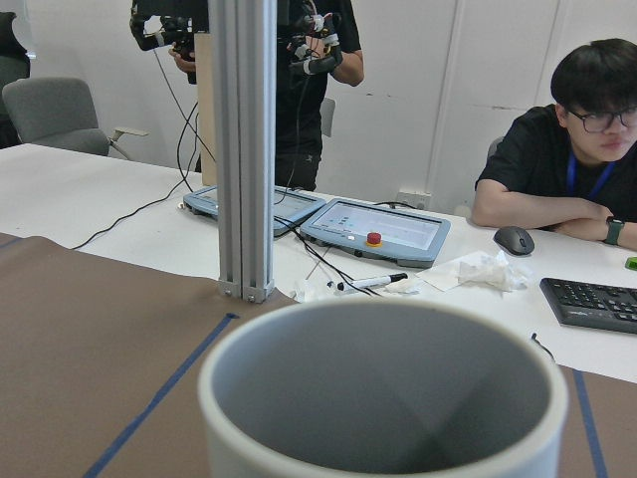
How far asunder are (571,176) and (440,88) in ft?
3.970

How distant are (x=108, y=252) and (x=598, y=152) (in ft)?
3.532

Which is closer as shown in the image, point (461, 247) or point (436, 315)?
point (436, 315)

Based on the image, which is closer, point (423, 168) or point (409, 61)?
point (409, 61)

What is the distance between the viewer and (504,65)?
2093 mm

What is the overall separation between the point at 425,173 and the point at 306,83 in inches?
42.98

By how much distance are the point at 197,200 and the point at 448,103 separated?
1551mm

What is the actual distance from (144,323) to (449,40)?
6.658 feet

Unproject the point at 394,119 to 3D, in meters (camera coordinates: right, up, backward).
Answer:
(0.377, 0.598, -2.323)

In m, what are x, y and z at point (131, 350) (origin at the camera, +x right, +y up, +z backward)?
(-0.205, -0.123, -0.502)

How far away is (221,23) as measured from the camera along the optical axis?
1.500 ft

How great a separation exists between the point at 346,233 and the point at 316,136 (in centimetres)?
68.7

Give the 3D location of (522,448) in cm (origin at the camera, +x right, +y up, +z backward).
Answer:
(4.2, -4.4, -9.5)

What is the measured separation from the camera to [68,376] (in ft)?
1.510

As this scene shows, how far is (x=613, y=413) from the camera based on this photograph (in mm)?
460

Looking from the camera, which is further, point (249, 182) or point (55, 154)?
point (55, 154)

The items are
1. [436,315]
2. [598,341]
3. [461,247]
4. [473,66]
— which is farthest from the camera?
[473,66]

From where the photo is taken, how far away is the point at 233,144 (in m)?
0.506

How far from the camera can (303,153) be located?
154.0cm

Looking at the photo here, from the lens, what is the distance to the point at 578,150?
1.100m

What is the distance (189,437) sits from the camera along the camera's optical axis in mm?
404

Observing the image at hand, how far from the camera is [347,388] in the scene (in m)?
0.145

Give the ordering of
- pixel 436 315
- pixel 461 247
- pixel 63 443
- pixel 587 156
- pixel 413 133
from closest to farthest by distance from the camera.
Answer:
1. pixel 436 315
2. pixel 63 443
3. pixel 461 247
4. pixel 587 156
5. pixel 413 133
